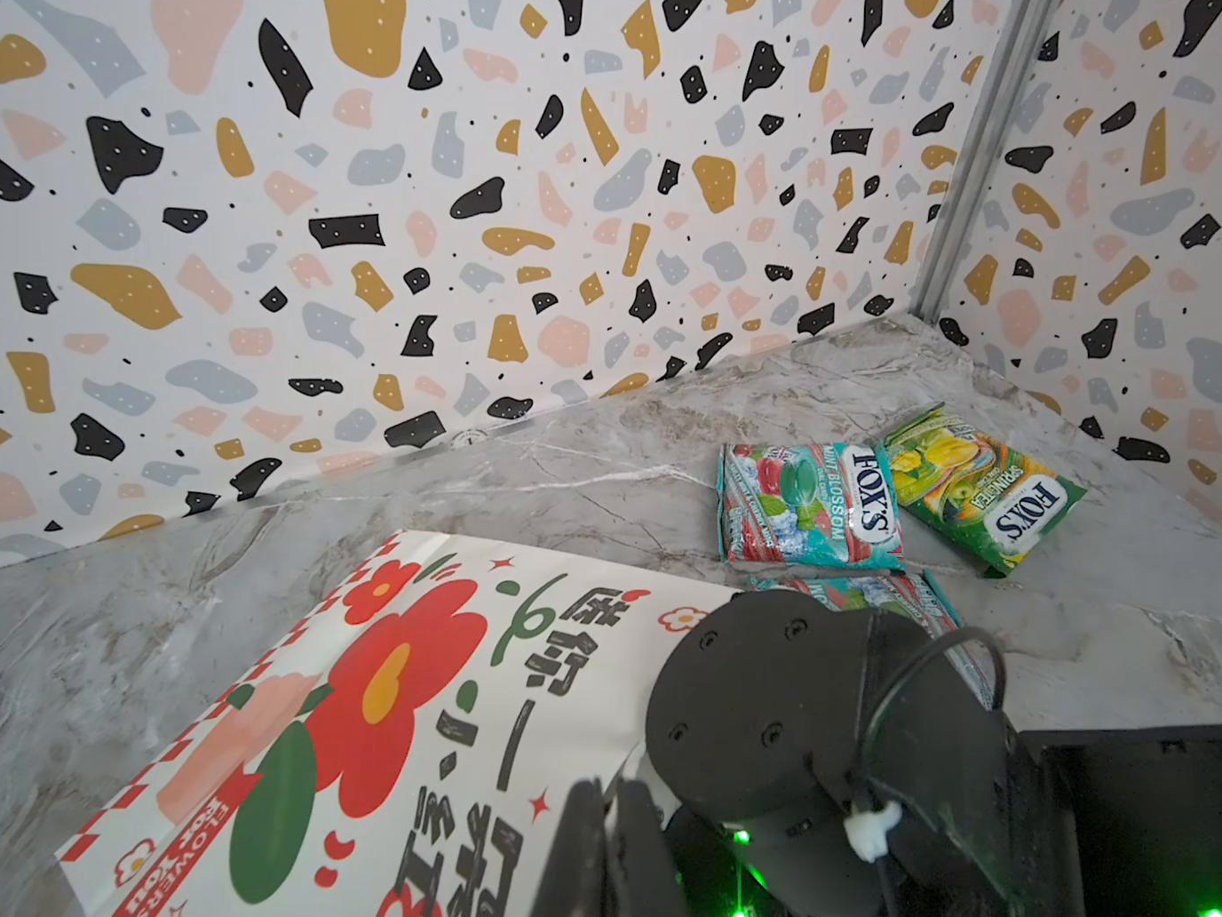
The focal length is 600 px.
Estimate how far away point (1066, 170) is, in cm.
61.7
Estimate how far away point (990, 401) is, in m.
0.642
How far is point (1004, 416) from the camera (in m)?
0.623
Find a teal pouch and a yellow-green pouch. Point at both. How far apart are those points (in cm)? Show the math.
Teal pouch: at (809, 506), depth: about 48.7 cm
Yellow-green pouch: at (976, 486), depth: about 51.0 cm
Gap in the image plane: about 15.2 cm
Depth gap = 51.0 - 48.7 = 2.3 cm
Total distance = sqrt(gap in the image plane^2 + depth gap^2) = sqrt(15.2^2 + 2.3^2) = 15.4 cm
